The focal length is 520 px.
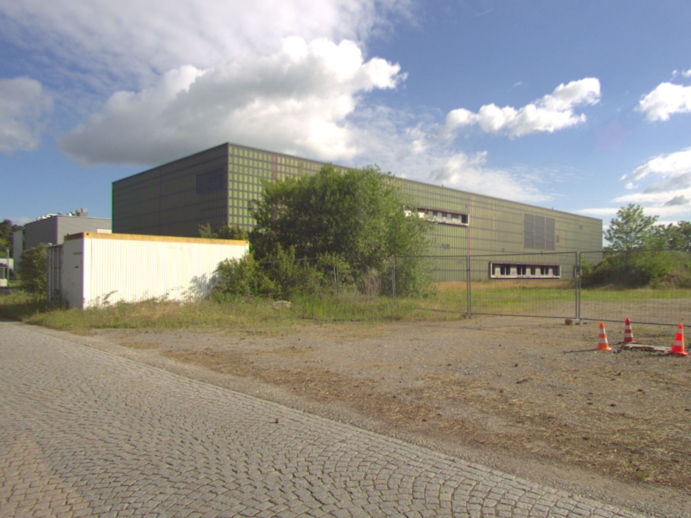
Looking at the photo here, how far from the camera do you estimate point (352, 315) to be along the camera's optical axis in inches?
672

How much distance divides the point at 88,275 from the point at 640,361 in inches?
650

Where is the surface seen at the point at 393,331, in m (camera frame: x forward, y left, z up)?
(13.03, -1.23, -1.78)

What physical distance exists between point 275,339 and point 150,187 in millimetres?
39446

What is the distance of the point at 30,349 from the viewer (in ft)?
34.6

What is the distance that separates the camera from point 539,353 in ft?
29.0

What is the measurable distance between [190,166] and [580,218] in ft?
192

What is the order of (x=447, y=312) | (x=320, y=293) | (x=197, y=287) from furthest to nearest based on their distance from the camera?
(x=320, y=293), (x=197, y=287), (x=447, y=312)

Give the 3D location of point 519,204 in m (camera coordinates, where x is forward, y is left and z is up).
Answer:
(63.49, -21.82, 6.69)

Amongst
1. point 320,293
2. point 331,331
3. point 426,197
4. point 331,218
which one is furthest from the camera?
point 426,197

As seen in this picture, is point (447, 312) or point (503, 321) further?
point (447, 312)

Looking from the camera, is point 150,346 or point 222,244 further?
point 222,244

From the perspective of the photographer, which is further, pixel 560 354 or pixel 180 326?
pixel 180 326

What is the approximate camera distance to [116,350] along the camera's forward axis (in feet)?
33.4

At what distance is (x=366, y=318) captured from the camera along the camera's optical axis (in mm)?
15875

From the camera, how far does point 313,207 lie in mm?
25171

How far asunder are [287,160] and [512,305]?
2462 centimetres

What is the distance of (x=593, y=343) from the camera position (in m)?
9.88

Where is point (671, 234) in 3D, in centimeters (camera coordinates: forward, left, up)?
(6491, -4297, 312)

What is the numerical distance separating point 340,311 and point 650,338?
385 inches

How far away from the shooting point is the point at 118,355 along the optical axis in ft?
31.6

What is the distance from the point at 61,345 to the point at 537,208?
2526 inches

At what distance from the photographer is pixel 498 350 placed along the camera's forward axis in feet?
30.9
